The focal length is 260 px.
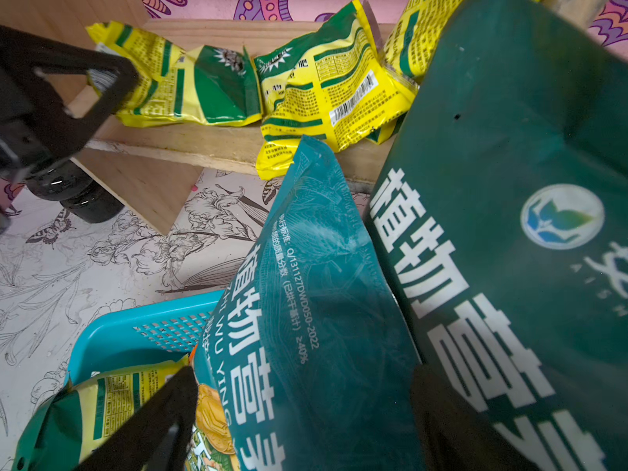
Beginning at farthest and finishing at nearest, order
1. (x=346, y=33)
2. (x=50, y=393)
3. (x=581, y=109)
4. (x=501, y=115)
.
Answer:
(x=50, y=393)
(x=346, y=33)
(x=501, y=115)
(x=581, y=109)

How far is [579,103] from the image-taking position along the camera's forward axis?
0.264ft

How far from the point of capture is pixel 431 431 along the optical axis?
89 millimetres

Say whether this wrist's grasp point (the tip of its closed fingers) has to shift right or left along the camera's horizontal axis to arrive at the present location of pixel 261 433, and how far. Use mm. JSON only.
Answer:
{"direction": "left", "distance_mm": 23}

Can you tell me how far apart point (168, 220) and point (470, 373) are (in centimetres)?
45.5

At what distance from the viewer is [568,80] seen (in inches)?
3.23

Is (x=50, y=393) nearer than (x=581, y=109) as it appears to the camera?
No

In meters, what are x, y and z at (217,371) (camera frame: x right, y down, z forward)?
(-0.059, 0.076, 0.159)

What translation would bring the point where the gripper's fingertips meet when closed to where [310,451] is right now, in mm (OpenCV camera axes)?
(1, 36, 17)

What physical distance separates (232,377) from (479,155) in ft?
0.519

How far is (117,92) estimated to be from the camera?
179 millimetres

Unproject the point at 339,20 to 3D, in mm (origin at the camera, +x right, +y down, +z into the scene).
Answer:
(22, -174, 227)

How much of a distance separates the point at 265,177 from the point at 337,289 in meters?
0.095

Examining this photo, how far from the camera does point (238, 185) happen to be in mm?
473

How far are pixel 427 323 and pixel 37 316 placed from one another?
0.560 meters

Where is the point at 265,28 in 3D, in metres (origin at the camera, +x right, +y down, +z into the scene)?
(-0.054, -0.214, 0.287)

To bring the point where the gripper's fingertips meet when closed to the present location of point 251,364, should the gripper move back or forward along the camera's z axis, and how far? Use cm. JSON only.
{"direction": "forward", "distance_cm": 4.4}

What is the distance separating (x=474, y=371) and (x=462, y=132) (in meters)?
0.090

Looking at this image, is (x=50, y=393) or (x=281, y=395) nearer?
(x=281, y=395)

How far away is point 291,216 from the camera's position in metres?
0.165

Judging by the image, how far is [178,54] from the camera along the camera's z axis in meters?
0.210

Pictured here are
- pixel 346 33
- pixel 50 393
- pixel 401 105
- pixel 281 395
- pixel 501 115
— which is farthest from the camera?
pixel 50 393

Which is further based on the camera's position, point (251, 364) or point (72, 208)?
point (72, 208)

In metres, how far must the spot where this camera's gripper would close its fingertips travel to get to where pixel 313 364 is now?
0.035

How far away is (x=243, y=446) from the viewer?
131 mm

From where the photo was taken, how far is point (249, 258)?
18.4 cm
